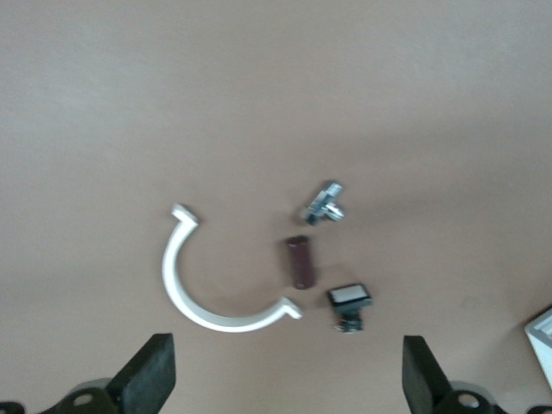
> How far ahead, along the approach direction, is the white strip at (284,307) from the gripper fingers?
Approximately 31.2 centimeters.
> sideways offset the white strip at (284,307) vs gripper
2.6 centimeters to the left.
